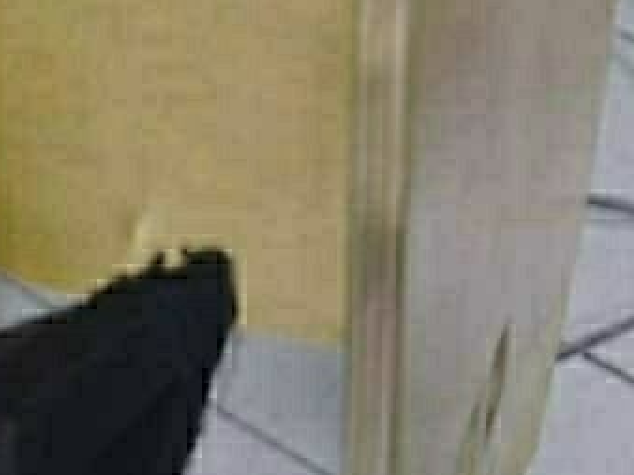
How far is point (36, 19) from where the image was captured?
0.67m

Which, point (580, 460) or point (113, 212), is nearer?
point (113, 212)

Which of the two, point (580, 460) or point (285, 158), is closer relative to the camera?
point (285, 158)

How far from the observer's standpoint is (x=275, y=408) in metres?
1.22

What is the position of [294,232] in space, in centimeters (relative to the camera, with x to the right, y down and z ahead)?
(-1.1, -0.2, 62.9)

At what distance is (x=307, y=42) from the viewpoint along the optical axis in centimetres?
60.2

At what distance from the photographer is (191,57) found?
0.64m

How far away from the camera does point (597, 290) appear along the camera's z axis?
994 mm

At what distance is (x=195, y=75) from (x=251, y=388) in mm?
632

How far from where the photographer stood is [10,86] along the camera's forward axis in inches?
26.95

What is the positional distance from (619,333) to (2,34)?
1.859 ft

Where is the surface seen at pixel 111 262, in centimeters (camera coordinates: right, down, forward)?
(-11.8, 1.4, 72.0)

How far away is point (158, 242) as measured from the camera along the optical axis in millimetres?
693

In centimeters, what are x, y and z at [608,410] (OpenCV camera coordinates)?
(25.1, 15.1, 102.9)

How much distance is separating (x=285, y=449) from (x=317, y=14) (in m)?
0.72

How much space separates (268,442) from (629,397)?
0.39m

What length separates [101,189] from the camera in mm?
697

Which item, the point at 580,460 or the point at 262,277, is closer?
the point at 262,277

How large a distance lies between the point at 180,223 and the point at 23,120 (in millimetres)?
110

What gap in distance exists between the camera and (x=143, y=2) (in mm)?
639

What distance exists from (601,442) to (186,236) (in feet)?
1.71
